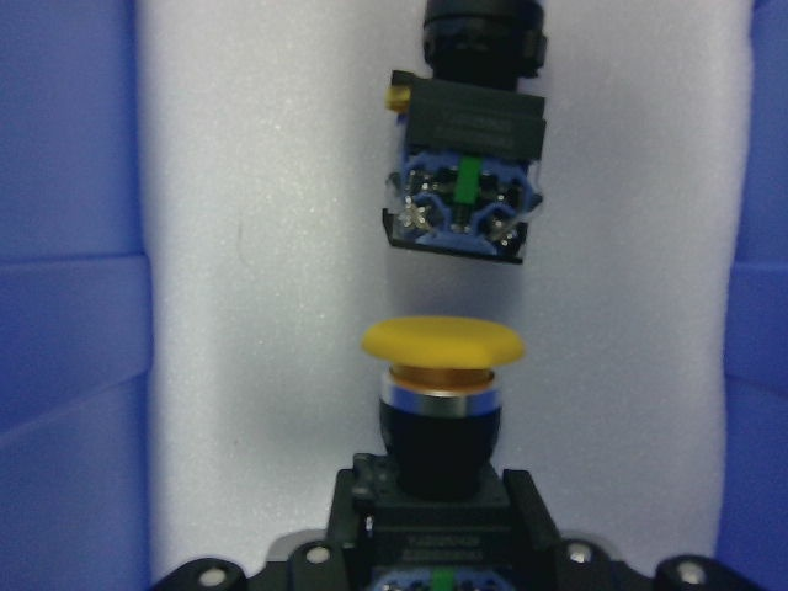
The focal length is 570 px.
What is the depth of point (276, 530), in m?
0.170
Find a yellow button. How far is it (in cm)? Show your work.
Position in the image: (416, 341)
Opposite edges: (362, 342), (522, 342)
Size in the image = 522 - 362 = 160 px
Actual size: about 4.1 cm
Distance from the camera = focal length * actual size / size in the image = 570 * 4.1 / 160 = 14.6 cm
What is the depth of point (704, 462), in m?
0.174
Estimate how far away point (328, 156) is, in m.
0.160
